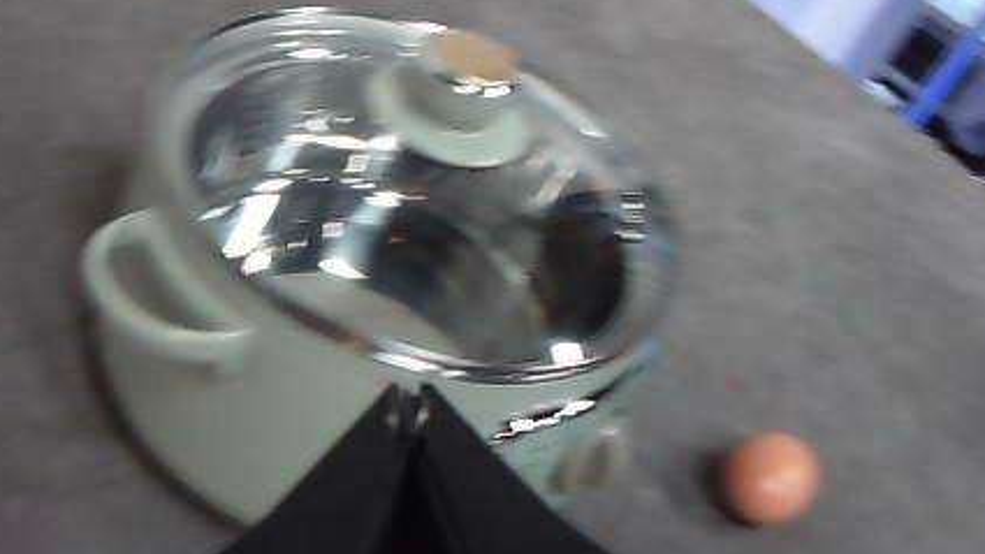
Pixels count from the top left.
With pixel x increasing to the right, is the lid's x-coordinate minus the image centre's x negative or positive?
1. positive 2. negative
2.

So that the arms' paths don't cross, which object should the left-hand arm in the image handle, the lid or the egg @ [770, 471]?
1. the egg 2. the lid
2.

Compared with panning right, does panning the camera left carry more or less chance of the egg @ [770, 471] blocking the middle of the view?
1. more 2. less
2.

